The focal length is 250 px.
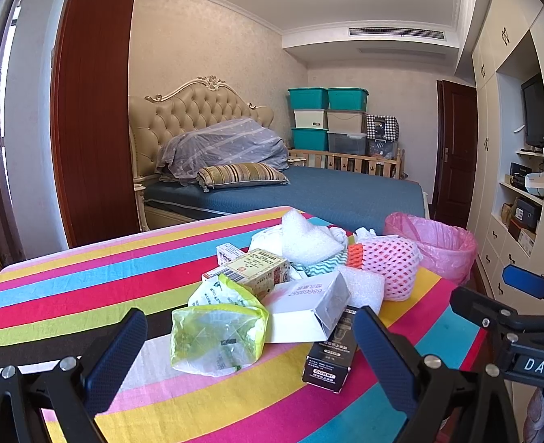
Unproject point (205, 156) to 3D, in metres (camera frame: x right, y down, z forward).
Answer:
(-0.493, -0.500, 1.815)

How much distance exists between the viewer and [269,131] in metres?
2.39

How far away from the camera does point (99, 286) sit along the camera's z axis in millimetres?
318

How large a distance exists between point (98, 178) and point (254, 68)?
9.783ft

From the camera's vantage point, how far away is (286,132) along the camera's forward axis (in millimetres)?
3739

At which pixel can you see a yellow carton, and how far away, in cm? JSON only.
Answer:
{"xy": [259, 269], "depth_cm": 29.7}

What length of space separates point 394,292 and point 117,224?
824 millimetres

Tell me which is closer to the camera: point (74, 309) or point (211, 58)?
point (74, 309)

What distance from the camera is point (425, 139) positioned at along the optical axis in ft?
11.05

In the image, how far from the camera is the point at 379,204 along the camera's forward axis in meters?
1.27

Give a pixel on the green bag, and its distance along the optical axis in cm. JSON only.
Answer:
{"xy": [217, 338], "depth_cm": 20.5}

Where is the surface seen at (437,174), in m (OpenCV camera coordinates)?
(2.650, -0.800, 3.335)

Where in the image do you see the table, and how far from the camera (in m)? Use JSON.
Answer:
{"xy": [49, 298], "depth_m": 0.267}

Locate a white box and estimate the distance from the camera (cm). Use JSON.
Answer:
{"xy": [308, 310], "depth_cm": 19.7}

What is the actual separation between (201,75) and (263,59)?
1.26 meters

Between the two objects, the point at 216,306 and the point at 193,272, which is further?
the point at 193,272

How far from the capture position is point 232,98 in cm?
255.7

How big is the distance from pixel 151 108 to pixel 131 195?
57.03 inches

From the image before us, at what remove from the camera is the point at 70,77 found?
0.48m

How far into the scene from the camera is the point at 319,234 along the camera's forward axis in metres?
0.34

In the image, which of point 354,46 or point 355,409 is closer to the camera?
point 355,409
